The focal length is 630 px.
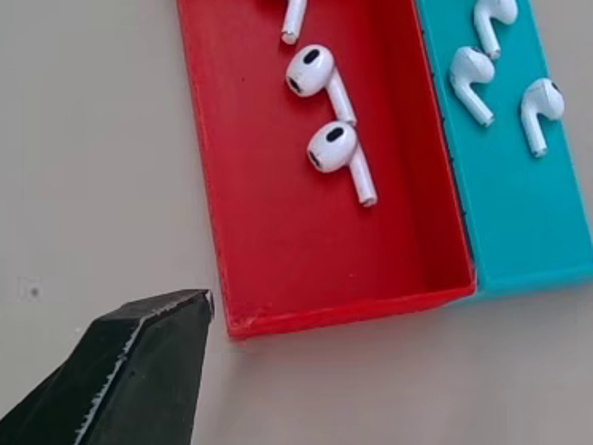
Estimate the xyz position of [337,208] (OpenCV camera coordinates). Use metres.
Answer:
(0.015, -0.004, 0.213)

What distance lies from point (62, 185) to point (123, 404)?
0.478ft

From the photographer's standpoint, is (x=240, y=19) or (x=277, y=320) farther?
(x=240, y=19)

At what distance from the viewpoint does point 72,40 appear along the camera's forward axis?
0.703 ft

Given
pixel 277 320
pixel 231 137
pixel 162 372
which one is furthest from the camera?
pixel 231 137

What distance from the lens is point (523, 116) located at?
239 mm

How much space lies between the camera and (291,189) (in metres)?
0.212

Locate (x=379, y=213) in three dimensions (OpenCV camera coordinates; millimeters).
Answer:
(29, -3, 215)

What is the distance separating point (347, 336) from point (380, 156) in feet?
0.211

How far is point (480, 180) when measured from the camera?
23.0 cm

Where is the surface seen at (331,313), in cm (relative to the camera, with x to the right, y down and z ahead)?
(1.0, 2.6, 17.4)

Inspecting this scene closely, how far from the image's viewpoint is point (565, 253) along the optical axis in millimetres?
226

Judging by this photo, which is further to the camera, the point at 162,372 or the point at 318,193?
the point at 318,193

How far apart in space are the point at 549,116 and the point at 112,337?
0.695 ft

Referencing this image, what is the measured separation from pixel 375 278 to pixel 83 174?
3.83 inches

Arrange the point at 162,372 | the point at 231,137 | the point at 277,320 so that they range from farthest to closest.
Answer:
the point at 231,137 > the point at 277,320 > the point at 162,372

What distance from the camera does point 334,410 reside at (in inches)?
7.59

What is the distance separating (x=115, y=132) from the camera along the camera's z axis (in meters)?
0.208

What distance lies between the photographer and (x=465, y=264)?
189mm

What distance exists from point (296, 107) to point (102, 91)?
0.062 m

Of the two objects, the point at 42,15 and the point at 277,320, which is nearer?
the point at 277,320

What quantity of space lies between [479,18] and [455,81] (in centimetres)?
3.1

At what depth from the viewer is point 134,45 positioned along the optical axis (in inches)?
8.62
